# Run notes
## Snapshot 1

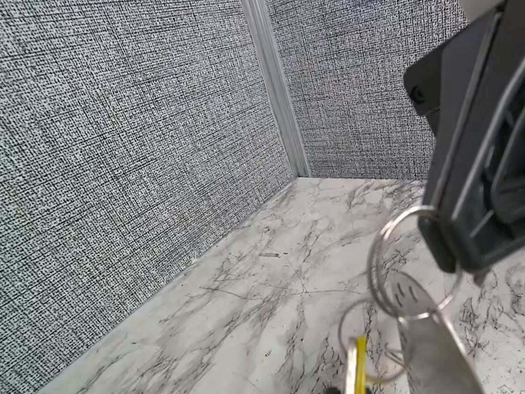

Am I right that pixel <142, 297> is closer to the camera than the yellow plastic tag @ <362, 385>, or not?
no

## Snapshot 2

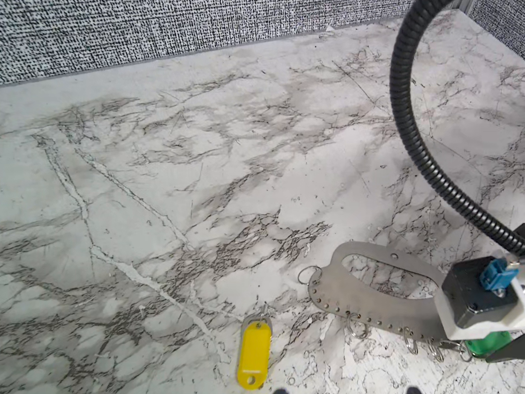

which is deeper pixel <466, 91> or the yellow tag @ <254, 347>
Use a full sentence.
Ranking pixel <466, 91> and the yellow tag @ <254, 347> by depth, the farther comes out as pixel <466, 91>.

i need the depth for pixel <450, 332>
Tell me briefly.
The distance from the camera to pixel <450, 332> is 168 mm.

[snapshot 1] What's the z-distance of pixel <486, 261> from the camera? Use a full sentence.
As far as I can tell, pixel <486, 261> is 59 mm from the camera.

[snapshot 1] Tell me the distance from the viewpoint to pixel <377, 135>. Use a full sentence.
The estimated depth of pixel <377, 135> from the camera is 713 mm.

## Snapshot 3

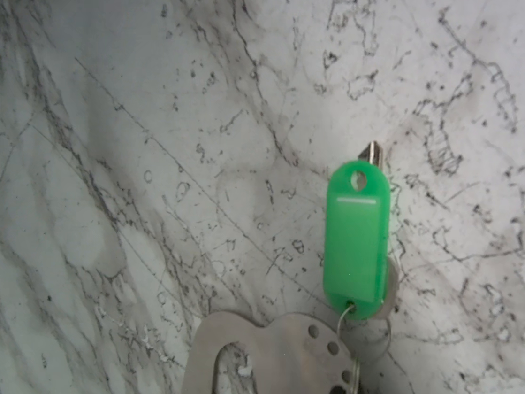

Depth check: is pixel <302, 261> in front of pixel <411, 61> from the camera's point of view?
no

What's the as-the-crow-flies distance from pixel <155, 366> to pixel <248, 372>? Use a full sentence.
A string stretched from pixel <155, 366> to pixel <248, 372> would measure 60 mm.

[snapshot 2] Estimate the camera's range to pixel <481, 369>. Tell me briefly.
Pixel <481, 369> lies at roughly 231 mm from the camera.

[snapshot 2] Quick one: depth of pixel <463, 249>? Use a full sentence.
Seen from the camera, pixel <463, 249> lies at a depth of 301 mm.

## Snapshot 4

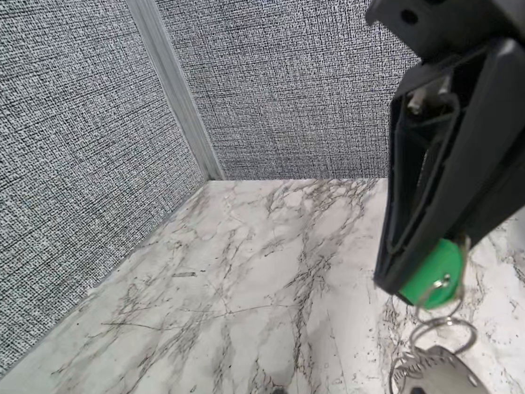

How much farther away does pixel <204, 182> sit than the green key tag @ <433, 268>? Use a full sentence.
The depth offset of pixel <204, 182> relative to the green key tag @ <433, 268> is 774 mm.

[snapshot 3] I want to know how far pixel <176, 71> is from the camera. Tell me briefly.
The z-distance from the camera to pixel <176, 71> is 151 mm.

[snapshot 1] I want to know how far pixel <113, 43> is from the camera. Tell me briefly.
Pixel <113, 43> lies at roughly 597 mm from the camera.

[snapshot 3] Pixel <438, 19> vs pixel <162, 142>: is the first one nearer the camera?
yes

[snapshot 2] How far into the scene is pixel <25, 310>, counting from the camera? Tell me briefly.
The camera is separated from pixel <25, 310> by 292 mm.

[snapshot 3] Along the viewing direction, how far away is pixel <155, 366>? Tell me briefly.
The range from the camera to pixel <155, 366> is 169 mm.

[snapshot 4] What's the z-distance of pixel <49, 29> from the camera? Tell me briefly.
In camera coordinates, pixel <49, 29> has a depth of 623 mm.

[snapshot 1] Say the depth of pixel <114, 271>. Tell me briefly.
The depth at pixel <114, 271> is 597 mm.

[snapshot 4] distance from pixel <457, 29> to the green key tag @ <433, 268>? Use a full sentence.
From pixel <457, 29> to the green key tag @ <433, 268> it is 68 mm.

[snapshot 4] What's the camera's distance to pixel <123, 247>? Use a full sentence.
As far as I can tell, pixel <123, 247> is 693 mm from the camera.

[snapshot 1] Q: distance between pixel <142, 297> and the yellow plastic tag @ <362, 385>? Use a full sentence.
distance from pixel <142, 297> to the yellow plastic tag @ <362, 385> is roughly 608 mm

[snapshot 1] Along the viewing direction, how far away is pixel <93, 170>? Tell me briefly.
The distance from the camera to pixel <93, 170> is 585 mm.

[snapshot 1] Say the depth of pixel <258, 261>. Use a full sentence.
Relative to the camera, pixel <258, 261> sits at a depth of 565 mm.

